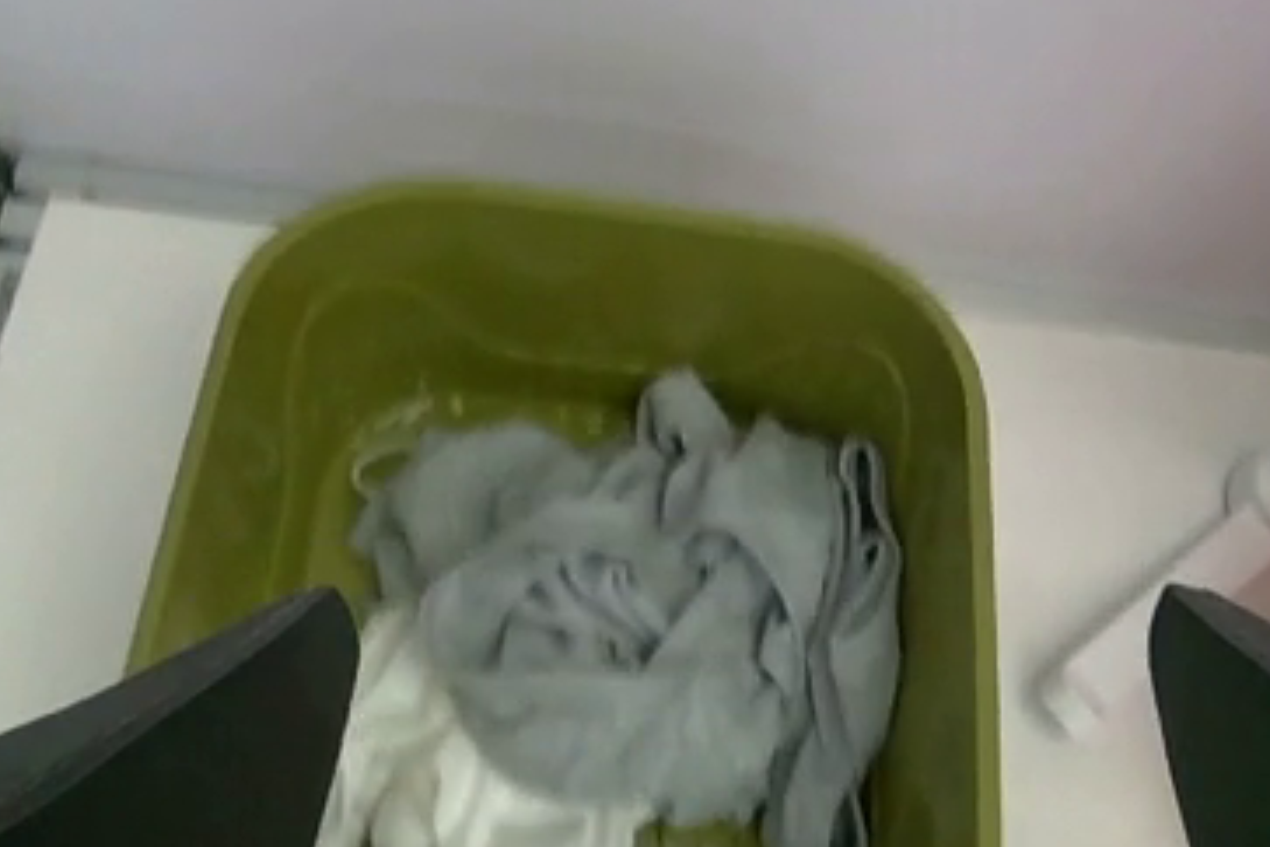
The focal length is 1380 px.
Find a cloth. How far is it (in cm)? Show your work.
Location: (659, 610)
Opposite edges: (368, 500), (896, 674)
Size in pixels = √((896 − 368)² + (674 − 500)²) = 556 px
Real size ≈ 23.3 cm
Distance = focal length × real size ÷ size in pixels = 1380 × 23.3 ÷ 556 = 57.8 cm
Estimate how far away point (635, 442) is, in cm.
60.0
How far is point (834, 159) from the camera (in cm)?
67.7
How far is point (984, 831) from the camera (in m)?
0.440
